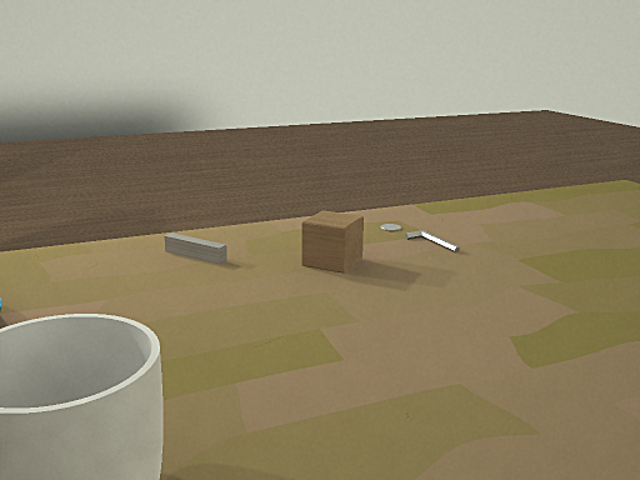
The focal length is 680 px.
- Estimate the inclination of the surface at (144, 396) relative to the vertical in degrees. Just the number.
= 0
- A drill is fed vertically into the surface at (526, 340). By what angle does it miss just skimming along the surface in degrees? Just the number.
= 90
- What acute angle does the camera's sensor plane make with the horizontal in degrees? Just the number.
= 72
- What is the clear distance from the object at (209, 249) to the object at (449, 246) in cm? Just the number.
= 18
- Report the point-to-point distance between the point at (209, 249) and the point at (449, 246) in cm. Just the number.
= 22
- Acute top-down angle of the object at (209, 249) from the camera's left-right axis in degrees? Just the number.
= 31
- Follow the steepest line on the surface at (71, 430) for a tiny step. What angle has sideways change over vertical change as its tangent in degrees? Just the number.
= 0
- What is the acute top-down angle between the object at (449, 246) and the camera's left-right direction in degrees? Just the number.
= 61
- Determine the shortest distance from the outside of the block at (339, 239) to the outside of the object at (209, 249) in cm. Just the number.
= 7
